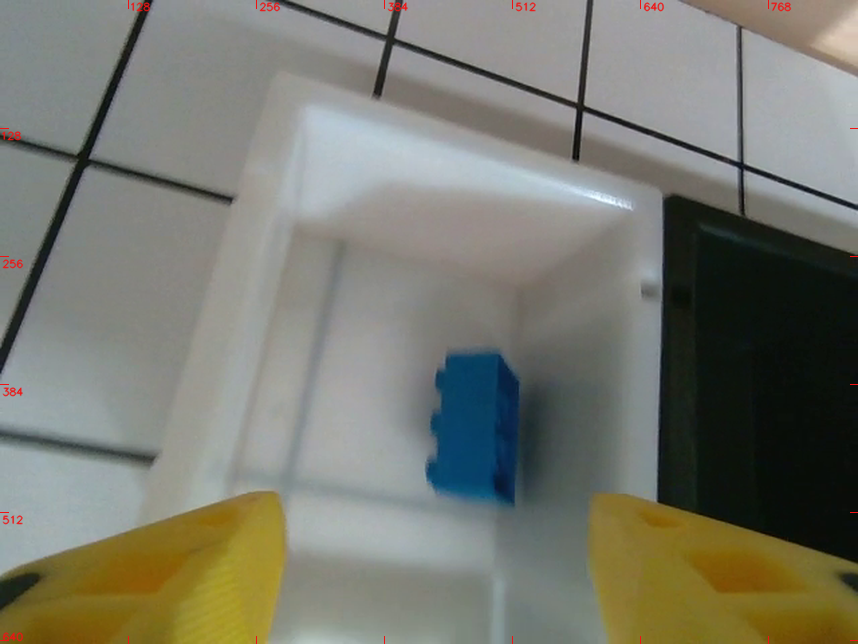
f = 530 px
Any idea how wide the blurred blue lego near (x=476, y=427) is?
A grasp on the blurred blue lego near (x=476, y=427) requires a jaw opening of about 30 mm.
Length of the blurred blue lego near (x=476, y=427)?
At full length, the blurred blue lego near (x=476, y=427) measures close to 48 mm.
